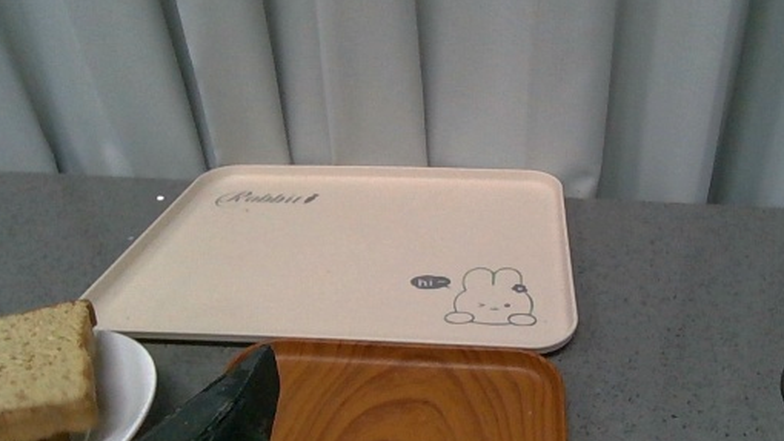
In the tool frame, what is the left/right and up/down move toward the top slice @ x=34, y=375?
25.0 cm to the left and 17.3 cm down.
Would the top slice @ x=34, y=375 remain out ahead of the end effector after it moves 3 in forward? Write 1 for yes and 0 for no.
1
